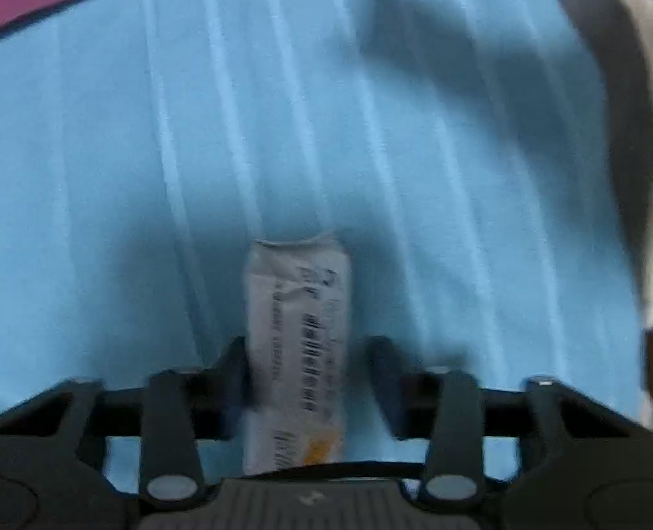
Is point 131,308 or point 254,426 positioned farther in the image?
point 131,308

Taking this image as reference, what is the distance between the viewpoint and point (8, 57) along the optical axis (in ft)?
0.49

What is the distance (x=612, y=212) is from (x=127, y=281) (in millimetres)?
186

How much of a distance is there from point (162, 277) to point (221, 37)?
0.292 feet

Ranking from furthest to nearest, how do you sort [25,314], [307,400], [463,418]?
1. [25,314]
2. [307,400]
3. [463,418]

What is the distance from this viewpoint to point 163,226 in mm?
156

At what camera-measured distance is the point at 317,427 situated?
134mm

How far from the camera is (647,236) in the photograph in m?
0.17

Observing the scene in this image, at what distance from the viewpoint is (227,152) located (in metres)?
0.16

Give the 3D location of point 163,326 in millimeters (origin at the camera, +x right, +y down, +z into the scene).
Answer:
(-56, 22, 157)

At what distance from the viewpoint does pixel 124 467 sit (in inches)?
6.13

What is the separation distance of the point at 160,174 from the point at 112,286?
0.04 meters

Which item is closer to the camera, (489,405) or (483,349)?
(489,405)

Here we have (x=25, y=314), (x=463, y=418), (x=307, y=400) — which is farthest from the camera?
(x=25, y=314)

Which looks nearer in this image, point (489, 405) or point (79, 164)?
point (489, 405)

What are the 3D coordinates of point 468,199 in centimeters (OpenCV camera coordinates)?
(5.0, -2.3, 16.3)

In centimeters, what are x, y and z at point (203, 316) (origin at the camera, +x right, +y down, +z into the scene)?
(-4.1, 1.8, 15.8)

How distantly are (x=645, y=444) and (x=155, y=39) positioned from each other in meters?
0.19

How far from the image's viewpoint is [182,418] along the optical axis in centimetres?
8.2

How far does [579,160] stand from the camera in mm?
165

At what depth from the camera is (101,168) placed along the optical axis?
0.15 meters

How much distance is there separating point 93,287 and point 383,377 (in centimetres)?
10.5

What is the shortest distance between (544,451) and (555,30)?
16.9cm
